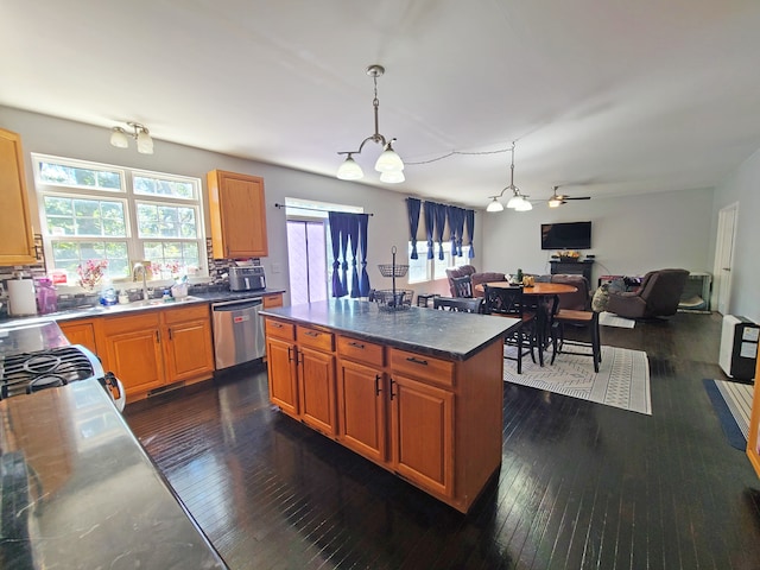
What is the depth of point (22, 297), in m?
2.699
